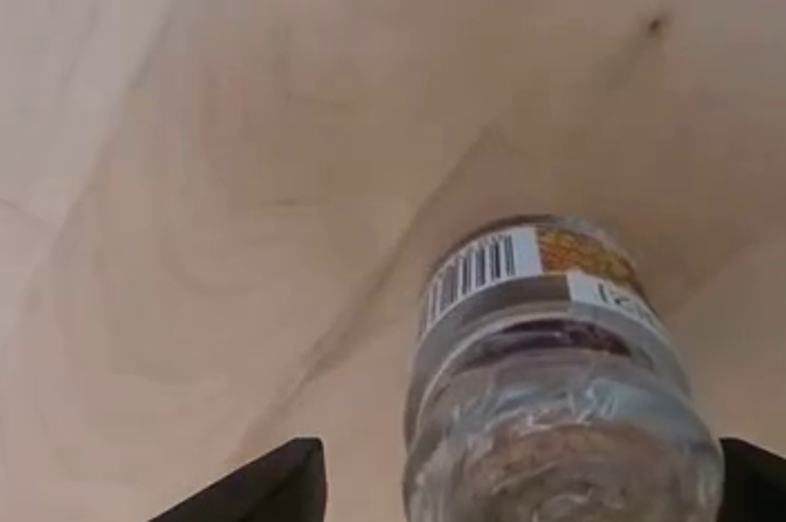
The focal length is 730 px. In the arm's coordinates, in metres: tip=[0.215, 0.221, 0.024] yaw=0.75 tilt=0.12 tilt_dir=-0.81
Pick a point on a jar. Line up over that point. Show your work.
Jar: at (559, 442)
Spot straight below the gripper: (515, 480)
Error right in the image ≈ 0.002 m
Error up in the image ≈ 0.024 m
Image right, in the arm's axes = (cos(yaw), sin(yaw)) = (cos(0.75), sin(0.75)) = (0.732, 0.682)
Image up, in the arm's axes = (-sin(yaw), cos(yaw)) = (-0.682, 0.732)
Move = error right · image right + error up · image up = 0.002 · (0.732, 0.682) + 0.024 · (-0.682, 0.732) = (-0.015, 0.019) m
New position = tip + move = (0.215, 0.221) + (-0.015, 0.019) = (0.200, 0.240) m
Distance to move = √((-0.015)² + 0.019²) = 0.024 m
Already lined up (within 0.02 m)? 0.024 ≥ 0.02, so no
